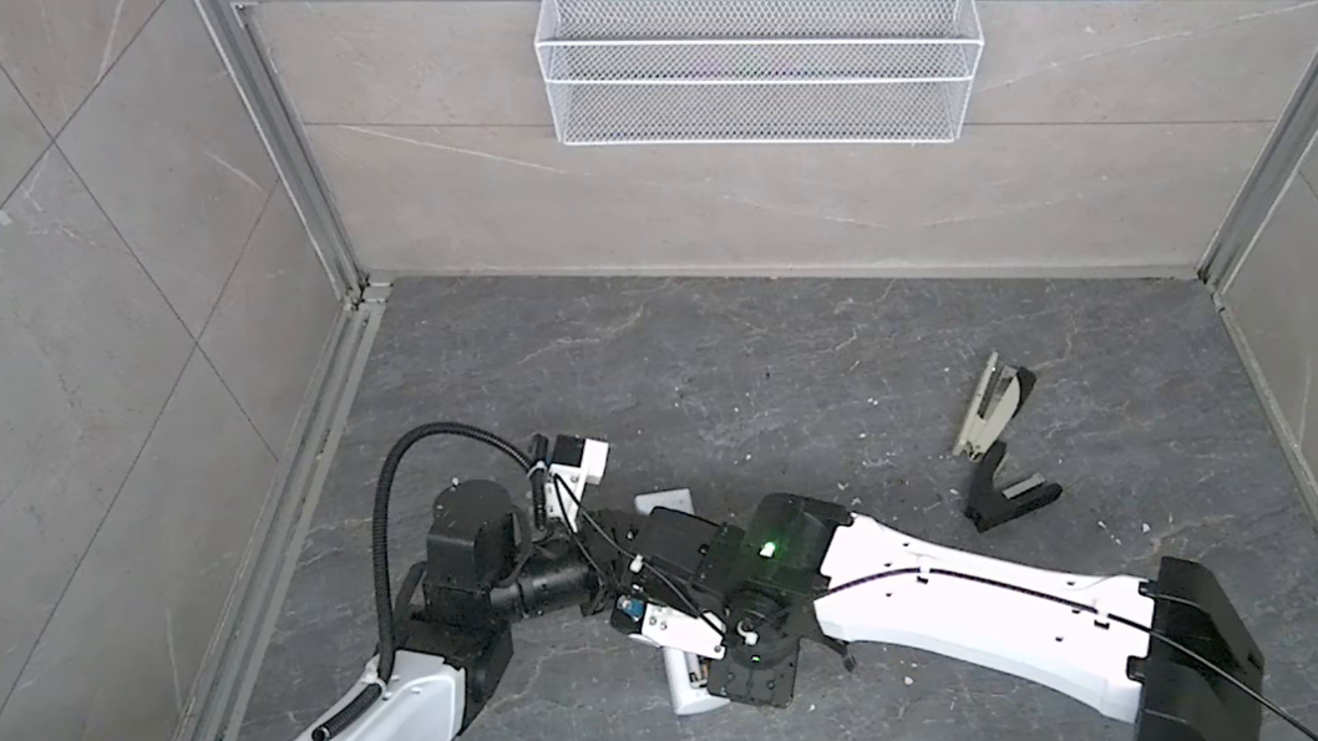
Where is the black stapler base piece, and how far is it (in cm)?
(988, 506), 98.7 cm
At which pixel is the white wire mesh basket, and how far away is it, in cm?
(599, 87), 100.3 cm
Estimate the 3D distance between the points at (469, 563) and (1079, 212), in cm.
90.8
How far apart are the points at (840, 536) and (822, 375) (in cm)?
58.4
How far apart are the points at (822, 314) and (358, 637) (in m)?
0.657
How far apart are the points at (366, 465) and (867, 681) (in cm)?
60.6
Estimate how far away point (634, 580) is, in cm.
62.5
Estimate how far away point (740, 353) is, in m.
1.143
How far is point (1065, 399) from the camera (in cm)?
110.5
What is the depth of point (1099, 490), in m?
1.017
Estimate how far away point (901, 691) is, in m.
0.880
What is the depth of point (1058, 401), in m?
1.105
